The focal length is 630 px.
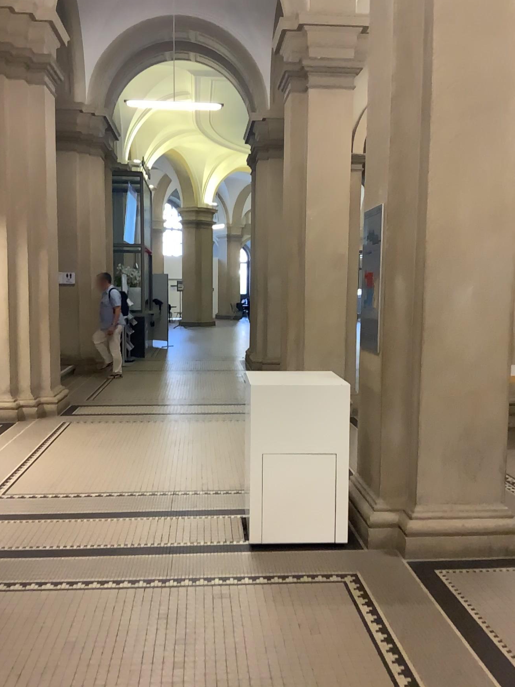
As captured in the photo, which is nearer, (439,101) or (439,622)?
(439,622)

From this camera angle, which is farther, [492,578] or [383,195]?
[383,195]

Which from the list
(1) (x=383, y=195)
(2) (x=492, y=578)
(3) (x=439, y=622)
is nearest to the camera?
(3) (x=439, y=622)

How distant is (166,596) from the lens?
10.4 feet

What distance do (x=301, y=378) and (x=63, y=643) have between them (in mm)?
1864

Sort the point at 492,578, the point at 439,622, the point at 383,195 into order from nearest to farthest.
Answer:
the point at 439,622 < the point at 492,578 < the point at 383,195

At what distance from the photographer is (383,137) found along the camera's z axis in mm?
3753

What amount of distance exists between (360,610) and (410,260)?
193 centimetres

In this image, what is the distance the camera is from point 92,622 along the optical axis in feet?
9.54

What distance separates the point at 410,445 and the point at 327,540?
746mm

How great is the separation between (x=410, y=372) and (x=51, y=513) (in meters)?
2.56

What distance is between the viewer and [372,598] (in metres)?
3.18

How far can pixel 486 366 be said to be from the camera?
370 cm

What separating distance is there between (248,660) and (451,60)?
3.26 meters

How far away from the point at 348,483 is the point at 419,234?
1662 millimetres

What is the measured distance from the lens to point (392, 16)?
3.66 m

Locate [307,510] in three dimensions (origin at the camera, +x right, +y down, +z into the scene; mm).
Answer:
(300, 1004, 3781)

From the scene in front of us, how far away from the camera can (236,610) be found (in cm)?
303

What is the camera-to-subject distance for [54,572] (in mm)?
3401

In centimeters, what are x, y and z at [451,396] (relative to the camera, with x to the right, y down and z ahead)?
(114, 31, 371)

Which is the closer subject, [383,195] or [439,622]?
[439,622]

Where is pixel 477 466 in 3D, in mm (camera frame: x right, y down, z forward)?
(1319, 735, 3777)

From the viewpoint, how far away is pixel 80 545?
3.76 meters
